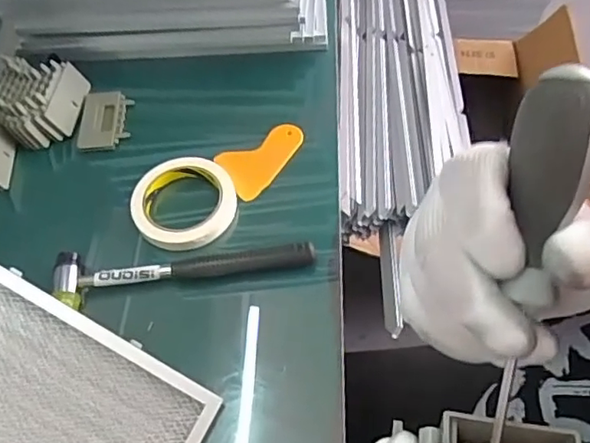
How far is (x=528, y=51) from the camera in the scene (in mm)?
1193

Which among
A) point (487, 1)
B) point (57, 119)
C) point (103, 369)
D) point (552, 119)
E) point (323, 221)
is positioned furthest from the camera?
point (487, 1)

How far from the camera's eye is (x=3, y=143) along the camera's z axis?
2.062 feet

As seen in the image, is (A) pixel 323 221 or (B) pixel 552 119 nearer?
(B) pixel 552 119

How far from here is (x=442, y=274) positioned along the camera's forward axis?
0.213 meters

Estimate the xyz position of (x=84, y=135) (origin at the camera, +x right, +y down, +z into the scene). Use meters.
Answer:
(-0.231, -0.095, 0.632)

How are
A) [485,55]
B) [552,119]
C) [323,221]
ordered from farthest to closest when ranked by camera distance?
[485,55] → [323,221] → [552,119]

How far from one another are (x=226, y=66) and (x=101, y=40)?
0.151 metres

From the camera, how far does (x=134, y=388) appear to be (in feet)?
1.493

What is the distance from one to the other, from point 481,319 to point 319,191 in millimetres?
763

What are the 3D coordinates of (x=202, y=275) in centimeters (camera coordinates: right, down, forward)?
(-8.7, 5.1, 54.1)

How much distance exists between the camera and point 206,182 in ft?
1.995

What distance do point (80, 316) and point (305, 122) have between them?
436mm

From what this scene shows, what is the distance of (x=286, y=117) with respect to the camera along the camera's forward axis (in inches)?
30.77

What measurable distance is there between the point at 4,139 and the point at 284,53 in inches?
13.29

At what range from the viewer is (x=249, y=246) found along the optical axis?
1045 millimetres

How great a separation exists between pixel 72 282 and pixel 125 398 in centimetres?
13.8

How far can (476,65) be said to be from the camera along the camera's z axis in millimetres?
1161

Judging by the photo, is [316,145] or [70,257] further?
[316,145]

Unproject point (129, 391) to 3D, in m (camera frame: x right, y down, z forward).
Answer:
(-0.130, 0.134, 0.453)

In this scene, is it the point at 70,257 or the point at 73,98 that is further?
the point at 73,98

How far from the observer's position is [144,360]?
0.463 metres

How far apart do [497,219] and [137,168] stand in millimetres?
720
